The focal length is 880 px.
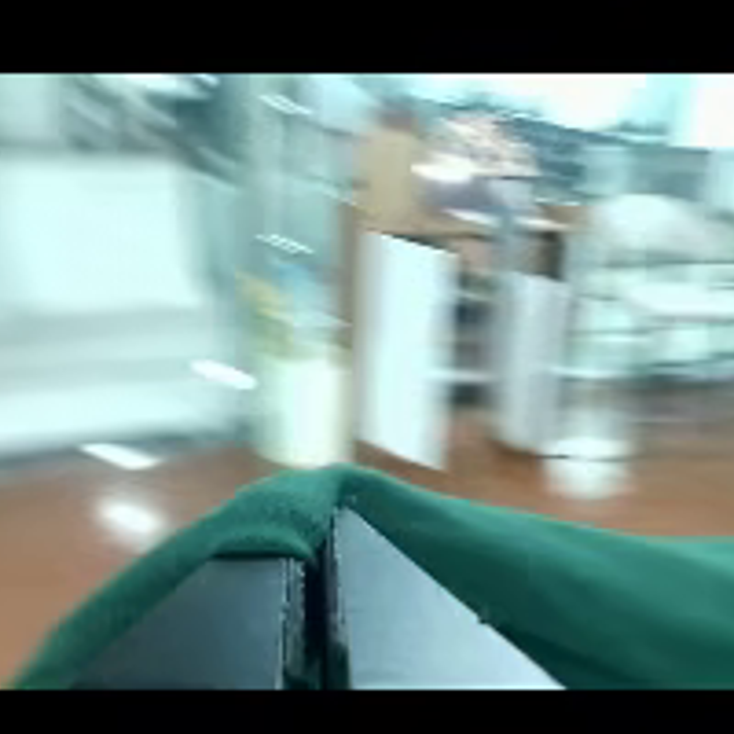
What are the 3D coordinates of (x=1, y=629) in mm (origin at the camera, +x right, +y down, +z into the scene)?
(-468, 337, 1100)

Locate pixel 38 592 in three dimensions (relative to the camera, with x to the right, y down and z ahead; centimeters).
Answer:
(-44.8, 30.9, 117.5)

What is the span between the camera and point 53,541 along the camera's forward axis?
1.30 metres

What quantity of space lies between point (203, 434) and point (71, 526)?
377 mm

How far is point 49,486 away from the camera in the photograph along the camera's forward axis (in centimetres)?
145.5

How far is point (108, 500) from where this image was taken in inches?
55.88

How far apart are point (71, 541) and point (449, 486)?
0.66 m

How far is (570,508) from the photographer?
5.031 feet

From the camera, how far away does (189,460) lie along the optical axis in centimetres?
157.4

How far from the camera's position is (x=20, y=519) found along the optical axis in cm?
134.8

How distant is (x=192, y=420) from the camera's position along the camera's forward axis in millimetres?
1646

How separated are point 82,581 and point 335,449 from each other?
61.7cm

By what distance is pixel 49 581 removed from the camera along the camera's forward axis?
1.20 metres

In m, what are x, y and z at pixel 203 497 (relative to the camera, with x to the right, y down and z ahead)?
(-0.272, 0.218, 1.455)

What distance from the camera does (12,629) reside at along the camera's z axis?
1102 mm
